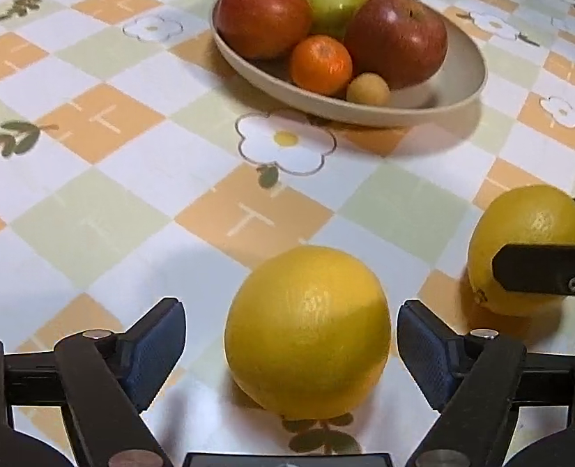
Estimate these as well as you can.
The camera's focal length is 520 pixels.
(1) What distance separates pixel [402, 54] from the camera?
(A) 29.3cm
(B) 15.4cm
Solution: A
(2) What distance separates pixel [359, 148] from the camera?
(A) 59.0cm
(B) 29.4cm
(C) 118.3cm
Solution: B
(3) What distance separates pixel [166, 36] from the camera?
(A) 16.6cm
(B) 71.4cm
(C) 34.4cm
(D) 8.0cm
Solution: C
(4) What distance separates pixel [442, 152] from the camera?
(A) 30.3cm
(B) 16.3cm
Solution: A
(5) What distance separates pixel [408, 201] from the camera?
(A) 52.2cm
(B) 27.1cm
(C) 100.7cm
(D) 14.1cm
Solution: B
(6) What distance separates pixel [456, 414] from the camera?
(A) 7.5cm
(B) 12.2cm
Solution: A
